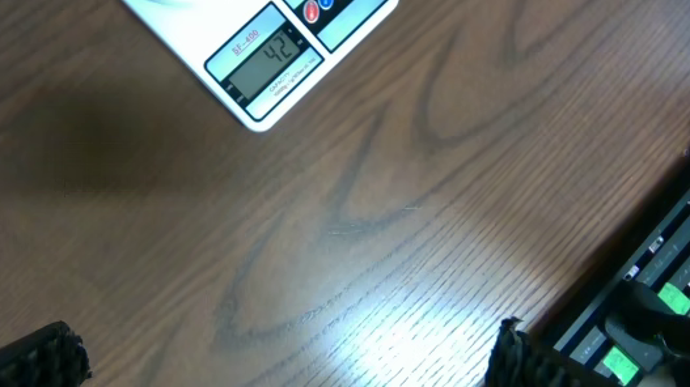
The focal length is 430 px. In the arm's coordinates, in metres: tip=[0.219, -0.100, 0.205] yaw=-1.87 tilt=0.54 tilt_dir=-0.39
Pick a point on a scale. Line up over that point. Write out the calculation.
Scale: pixel (262, 26)
Going straight down, the gripper lands at: (271, 275)
Offset right in the picture ≈ -0.010 m
Offset up in the picture ≈ 0.174 m
Picture right, in the arm's axes = (cos(yaw), sin(yaw)) = (cos(-1.87), sin(-1.87)) = (-0.295, -0.956)
Picture up, in the arm's axes = (-sin(yaw), cos(yaw)) = (0.956, -0.295)
Move = offset right * picture right + offset up * picture up = -0.010 * (-0.295, -0.956) + 0.174 * (0.956, -0.295) = (0.169, -0.042) m
Target = tip + move = (0.219, -0.100) + (0.169, -0.042) = (0.388, -0.142) m
Length of the move = sqrt(0.169^2 + (-0.042)^2) = 0.174 m
Lined up before the move (within 0.02 m)? 0.174 >= 0.02, so no
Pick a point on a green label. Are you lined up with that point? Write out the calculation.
Green label: pixel (622, 366)
Going straight down, the gripper lands at: (271, 275)
Offset right in the picture ≈ 0.256 m
Offset up in the picture ≈ -0.063 m
Picture right, in the arm's axes = (cos(yaw), sin(yaw)) = (cos(-1.87), sin(-1.87)) = (-0.295, -0.956)
Picture up, in the arm's axes = (-sin(yaw), cos(yaw)) = (0.956, -0.295)
Move = offset right * picture right + offset up * picture up = 0.256 * (-0.295, -0.956) + (-0.063) * (0.956, -0.295) = (-0.136, -0.226) m
Target = tip + move = (0.219, -0.100) + (-0.136, -0.226) = (0.083, -0.326) m
Length of the move = sqrt((-0.136)^2 + (-0.226)^2) = 0.264 m
Lined up (within 0.02 m)? 0.264 >= 0.02, so no
